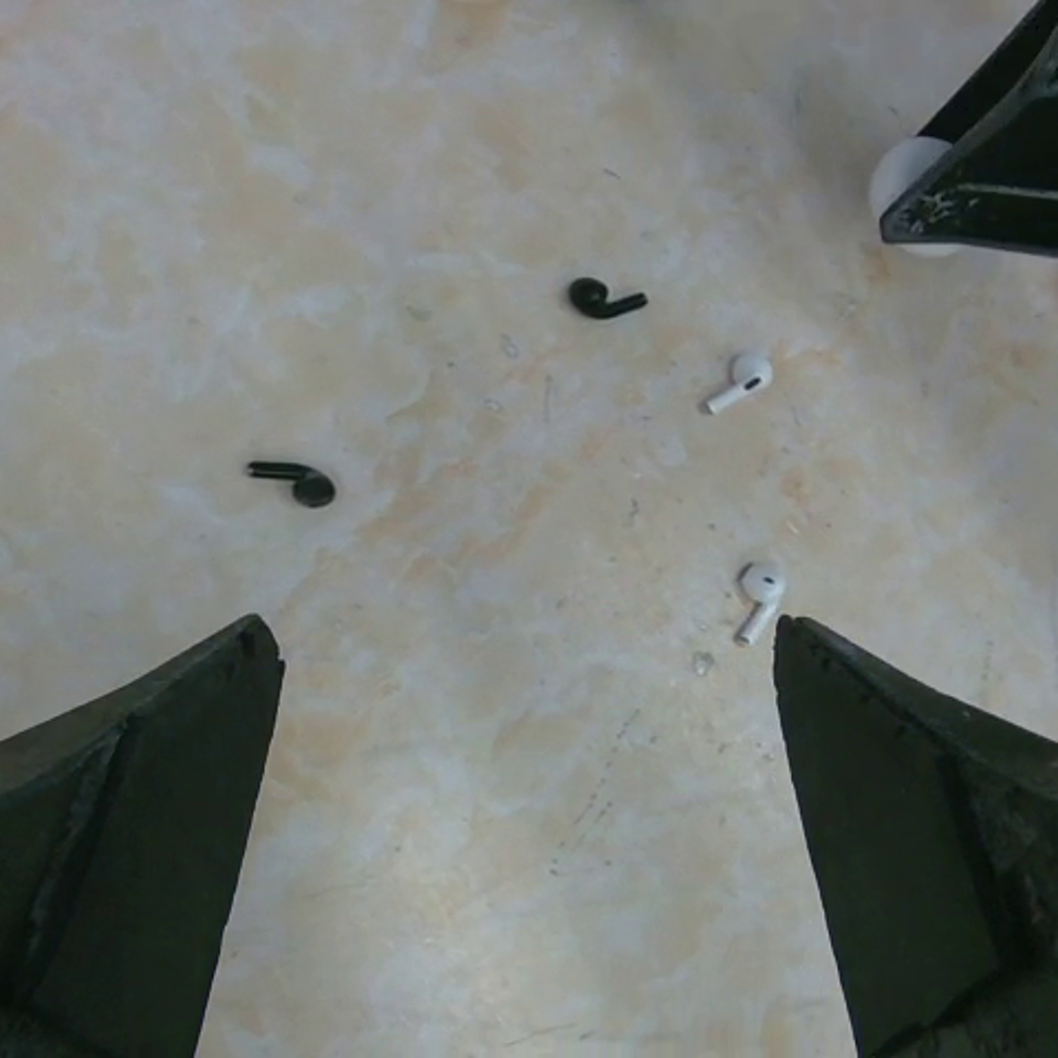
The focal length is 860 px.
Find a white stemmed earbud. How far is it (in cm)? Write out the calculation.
Pixel: (763, 578)
Opposite edges: (758, 636), (764, 559)
Apparent size = √((764 - 758)² + (636 - 559)²) = 77 px
True size ≈ 3.1 cm
Distance = focal length · true size / apparent size = 860 · 3.1 / 77 = 34.6 cm
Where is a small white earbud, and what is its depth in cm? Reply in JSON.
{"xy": [754, 373], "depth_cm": 35.0}
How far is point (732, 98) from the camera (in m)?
0.380
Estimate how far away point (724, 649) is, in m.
0.342
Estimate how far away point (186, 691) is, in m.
0.110
